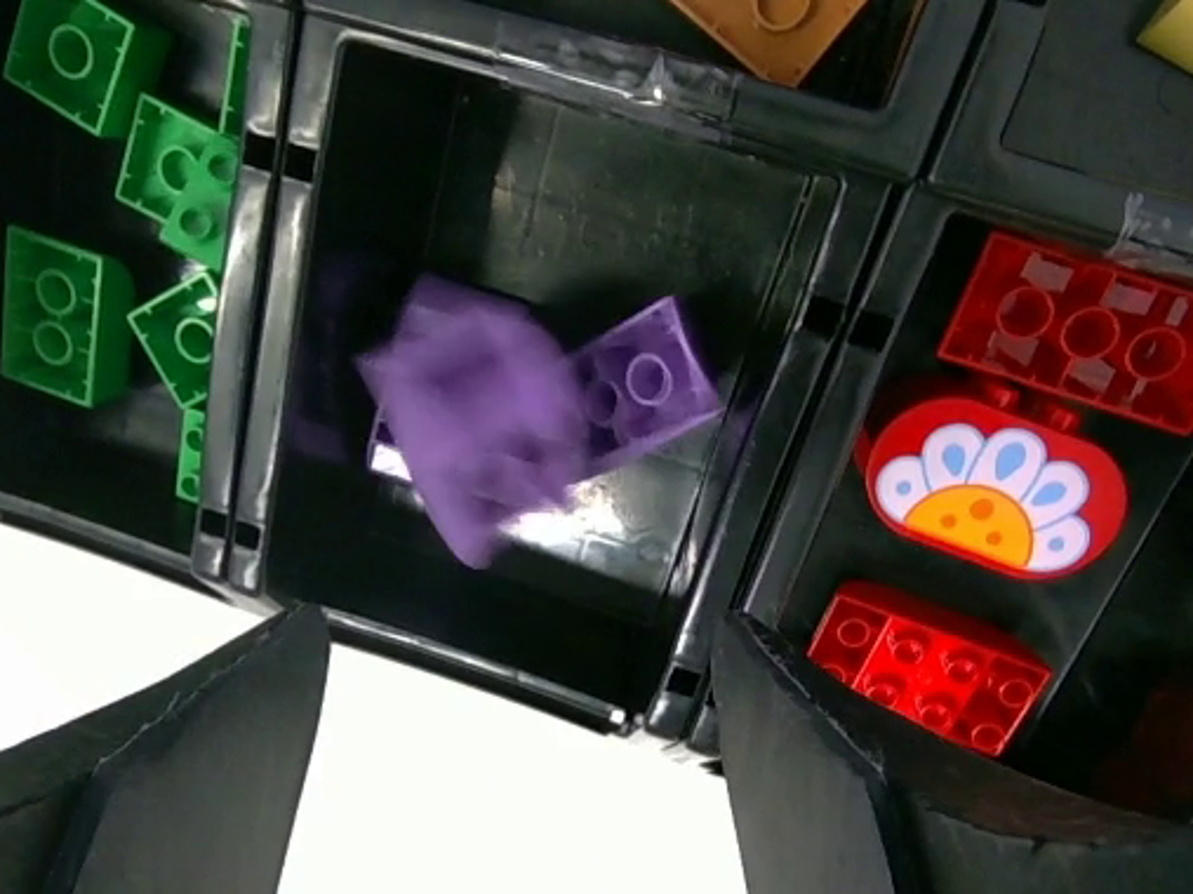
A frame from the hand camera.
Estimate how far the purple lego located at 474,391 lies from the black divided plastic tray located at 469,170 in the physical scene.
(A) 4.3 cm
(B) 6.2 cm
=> (B)
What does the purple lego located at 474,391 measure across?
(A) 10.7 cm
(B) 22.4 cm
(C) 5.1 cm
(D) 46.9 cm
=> (C)
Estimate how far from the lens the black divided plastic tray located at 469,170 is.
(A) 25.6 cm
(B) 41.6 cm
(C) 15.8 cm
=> (A)
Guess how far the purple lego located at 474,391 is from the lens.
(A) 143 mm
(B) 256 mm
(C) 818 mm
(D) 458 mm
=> (B)
